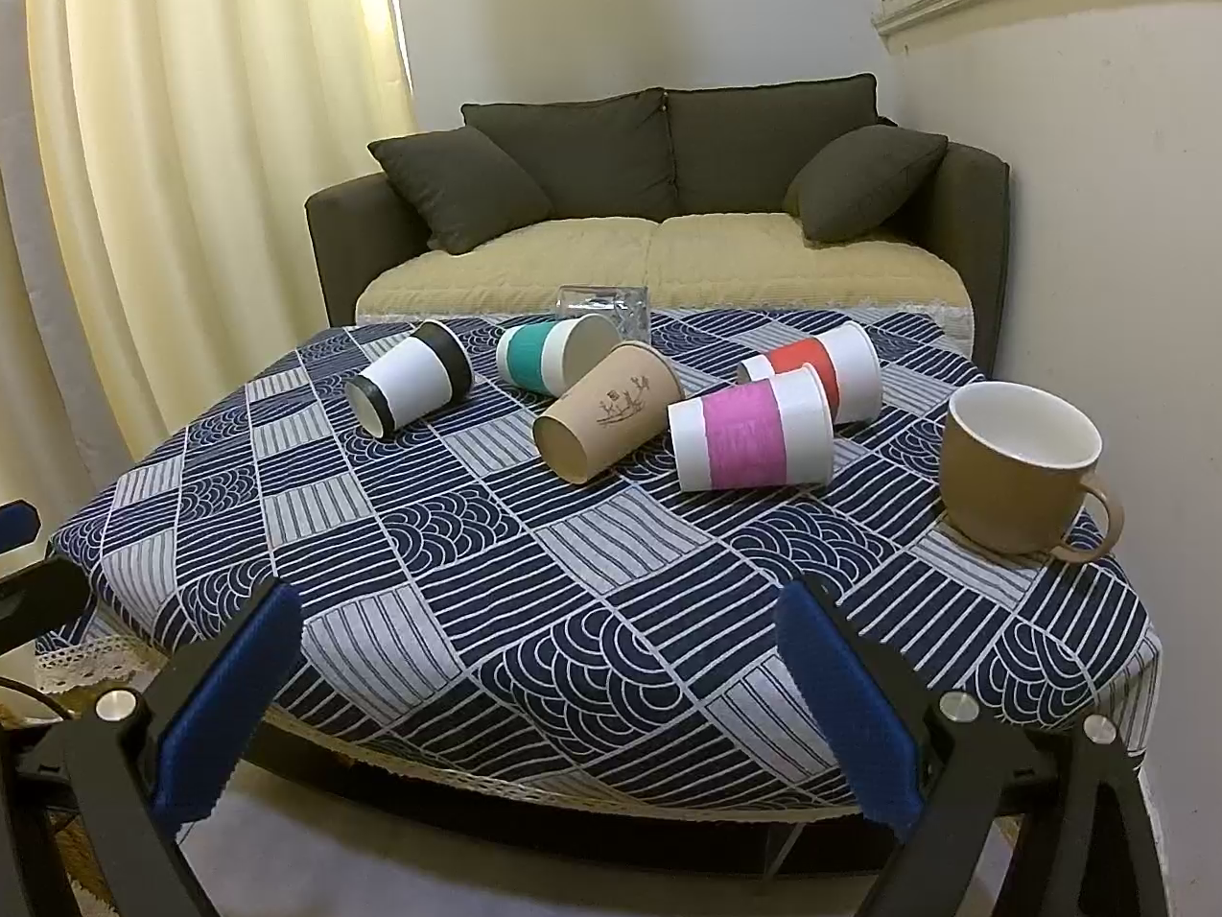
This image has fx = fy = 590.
Please tell me how long the brown cup seen at (613, 411) is. Give it in centimetres. -> 10.5 cm
Estimate the true distance between the blue patterned cloth seen at (511, 631) and the brown cup seen at (613, 411). Give it in centimetres. -> 15.6 cm
How wide is the brown cup seen at (613, 411), for grasping purposes? Give it in centimetres. -> 5.7 cm
Which object has the greater depth, the brown cup seen at (613, 411) or the blue patterned cloth? -> the brown cup
